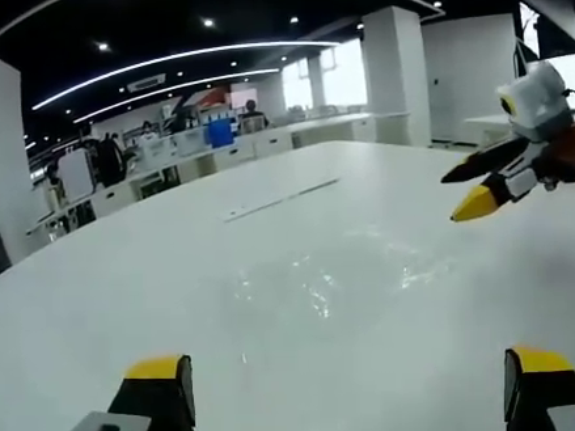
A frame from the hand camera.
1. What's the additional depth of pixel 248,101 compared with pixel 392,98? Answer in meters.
1.13 m behind.
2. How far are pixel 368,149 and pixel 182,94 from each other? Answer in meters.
I'd say 6.11 m.
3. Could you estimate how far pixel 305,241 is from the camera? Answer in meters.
0.41 m.
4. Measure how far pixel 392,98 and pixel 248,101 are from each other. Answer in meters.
Roughly 2.60 m.
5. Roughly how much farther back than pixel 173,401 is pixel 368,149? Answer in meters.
Pixel 368,149 is farther by 0.94 m.
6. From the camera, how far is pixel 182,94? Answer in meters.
Its depth is about 5.77 m.
